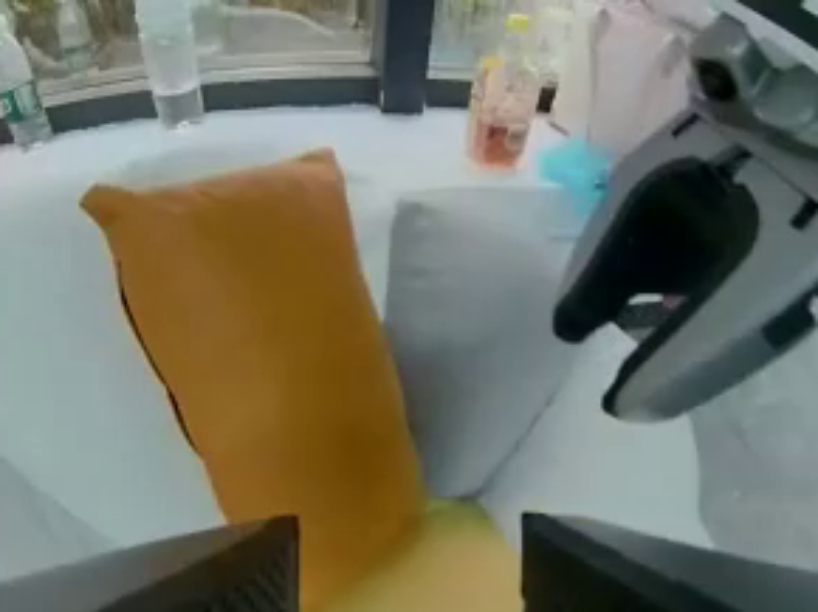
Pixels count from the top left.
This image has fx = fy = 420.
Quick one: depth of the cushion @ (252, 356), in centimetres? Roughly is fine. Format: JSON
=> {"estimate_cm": 29}
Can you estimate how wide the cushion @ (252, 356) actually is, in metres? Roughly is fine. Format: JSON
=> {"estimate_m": 0.17}
